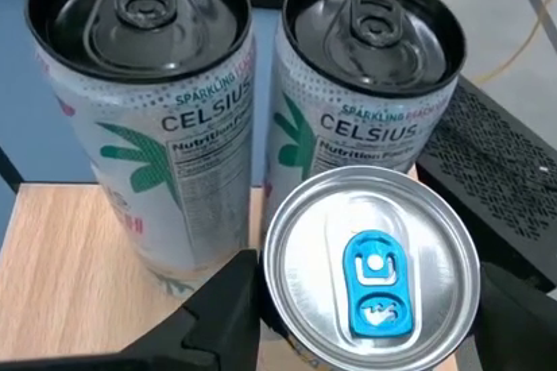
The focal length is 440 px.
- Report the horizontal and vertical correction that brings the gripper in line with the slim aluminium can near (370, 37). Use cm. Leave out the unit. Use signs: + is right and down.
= (+0.0, -5.8)
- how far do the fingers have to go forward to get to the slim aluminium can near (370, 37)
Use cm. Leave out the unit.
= 3.3
